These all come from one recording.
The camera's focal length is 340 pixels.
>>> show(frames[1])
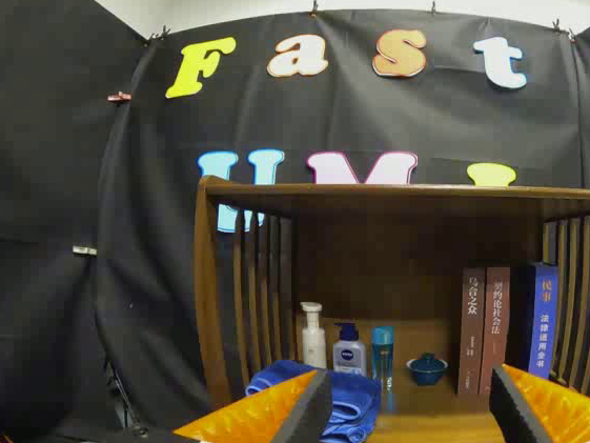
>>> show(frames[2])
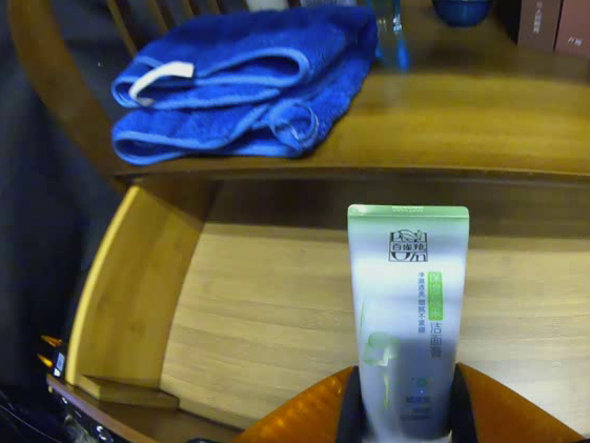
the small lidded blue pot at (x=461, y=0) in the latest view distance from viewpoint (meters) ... 0.24
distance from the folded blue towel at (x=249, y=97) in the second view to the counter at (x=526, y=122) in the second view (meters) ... 0.17
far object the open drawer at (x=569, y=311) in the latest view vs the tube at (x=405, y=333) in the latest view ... open drawer
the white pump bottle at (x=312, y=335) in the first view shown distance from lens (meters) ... 0.58
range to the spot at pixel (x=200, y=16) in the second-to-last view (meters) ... 1.44
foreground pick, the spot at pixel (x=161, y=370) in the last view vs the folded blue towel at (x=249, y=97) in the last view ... folded blue towel at (x=249, y=97) in the last view
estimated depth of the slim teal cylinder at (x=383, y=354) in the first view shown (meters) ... 0.55
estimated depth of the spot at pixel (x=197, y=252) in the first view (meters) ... 0.41
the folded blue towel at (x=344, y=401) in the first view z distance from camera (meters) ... 0.40
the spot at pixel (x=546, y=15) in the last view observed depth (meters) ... 0.19
